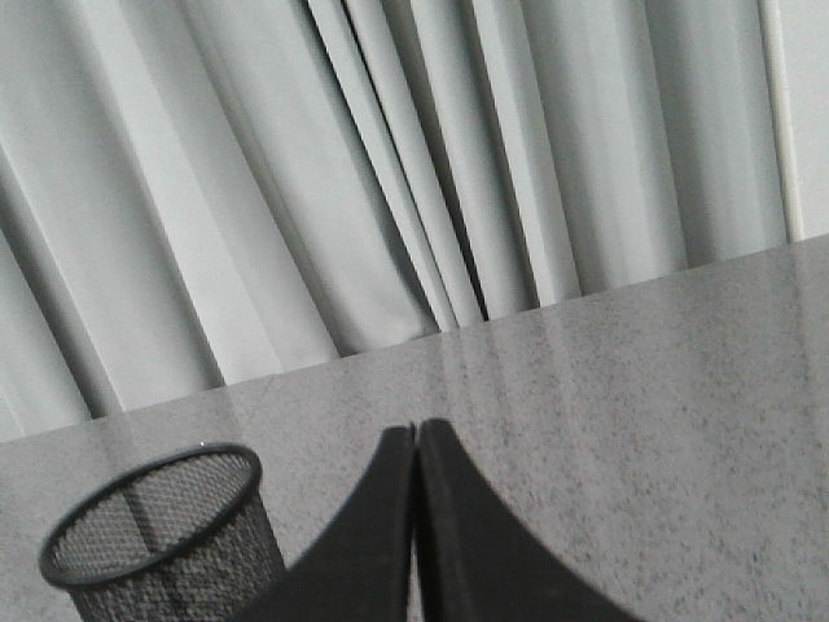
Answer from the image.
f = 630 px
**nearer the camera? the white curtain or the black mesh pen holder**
The black mesh pen holder.

